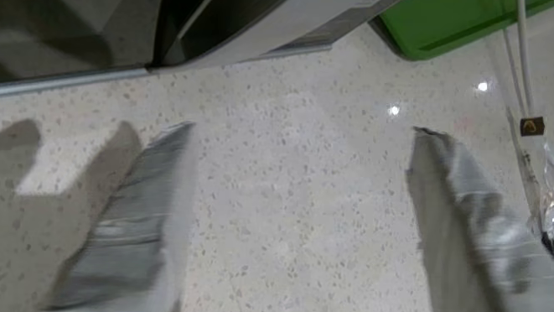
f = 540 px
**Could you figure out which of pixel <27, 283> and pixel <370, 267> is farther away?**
pixel <370, 267>

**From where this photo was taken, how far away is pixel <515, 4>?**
Its depth is about 52.1 cm.

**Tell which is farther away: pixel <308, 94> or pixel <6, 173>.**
That's pixel <308, 94>.

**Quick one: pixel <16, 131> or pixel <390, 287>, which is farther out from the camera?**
Pixel <390, 287> sits farther back.

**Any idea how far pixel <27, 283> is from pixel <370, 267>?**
It's about 21.4 cm.

